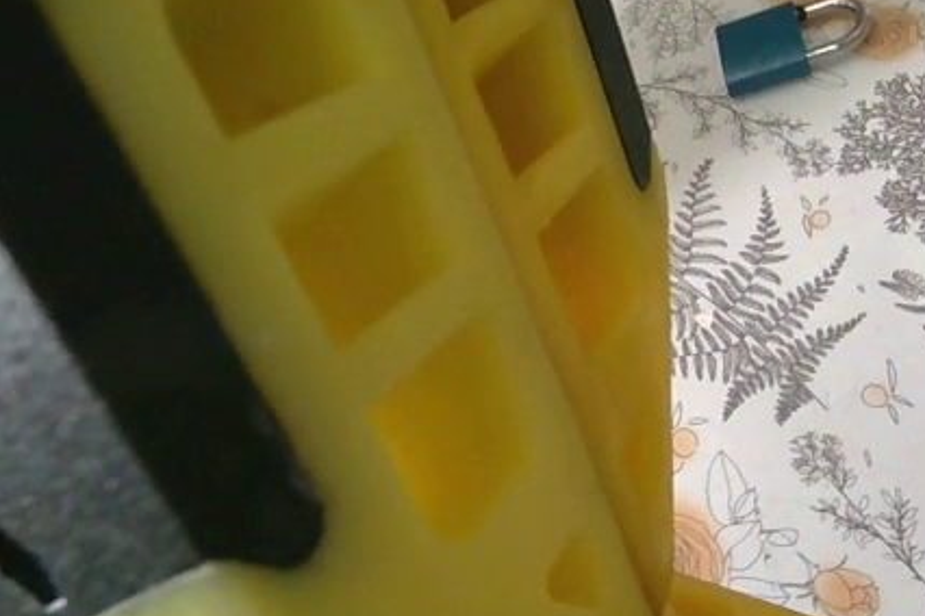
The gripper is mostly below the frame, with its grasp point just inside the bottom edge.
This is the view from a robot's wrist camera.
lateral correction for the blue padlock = right
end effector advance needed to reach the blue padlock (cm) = 28.7
